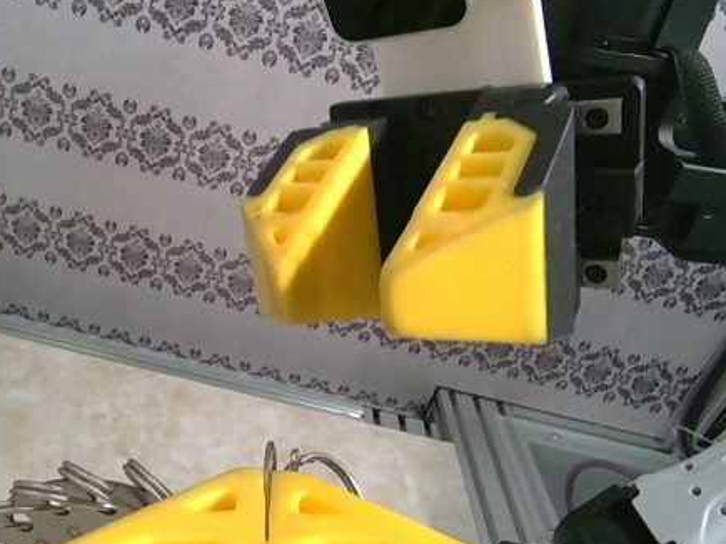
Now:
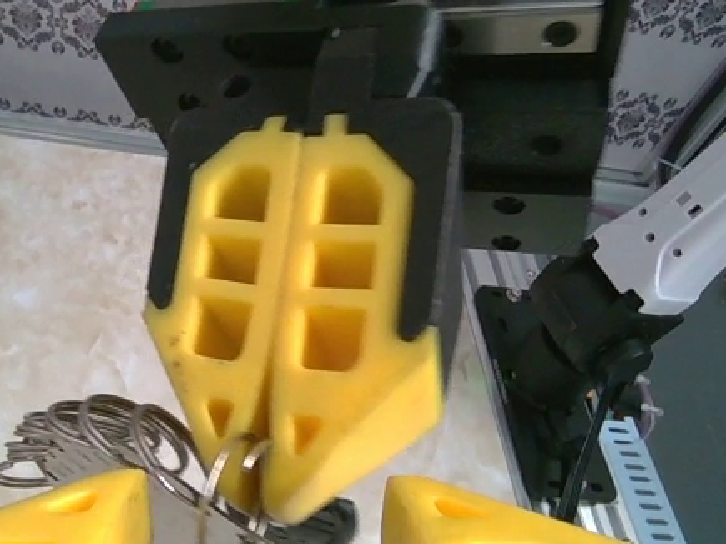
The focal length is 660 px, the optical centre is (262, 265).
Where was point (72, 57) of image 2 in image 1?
[115, 280]
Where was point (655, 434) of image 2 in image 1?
out of view
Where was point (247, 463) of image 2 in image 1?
moved
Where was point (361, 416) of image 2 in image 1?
moved
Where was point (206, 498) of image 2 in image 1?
moved
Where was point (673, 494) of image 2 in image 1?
out of view
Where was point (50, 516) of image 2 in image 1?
on the gripper
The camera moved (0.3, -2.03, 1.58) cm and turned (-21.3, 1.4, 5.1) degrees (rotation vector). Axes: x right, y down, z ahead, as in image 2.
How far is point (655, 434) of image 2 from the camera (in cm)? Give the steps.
Match in image 1: out of view, so can't triangulate
Depth ≈ 54.4 cm
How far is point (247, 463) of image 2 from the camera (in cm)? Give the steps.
Match in image 1: it moved, so can't triangulate
Depth ≈ 10.5 cm
